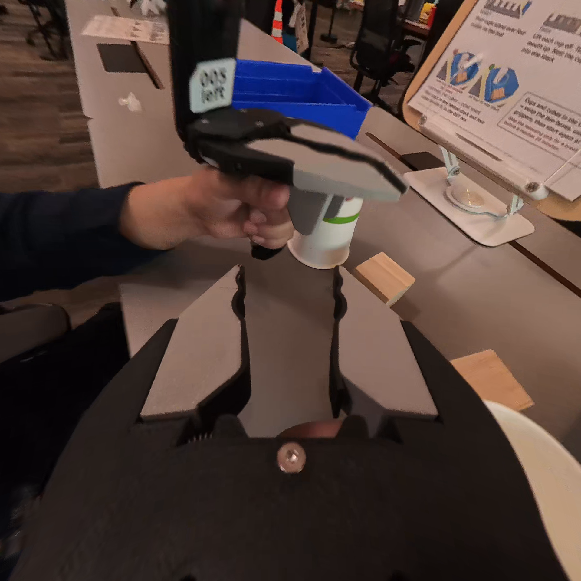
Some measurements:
(1) distance camera the surface at x=157, y=36
Solution: Approximately 86.1 centimeters
(2) Estimate the true distance between the blue bin at x=298, y=94 and the white cup at x=534, y=471.
Solution: Approximately 70.3 centimeters
(3) Calculate the distance from the wooden cube at x=385, y=278 to the stand at x=484, y=221.
Solution: Approximately 33.2 centimeters
(4) Between the stand at x=484, y=221 and the wooden cube at x=385, y=278, what's closest to the camera?
Solution: The wooden cube
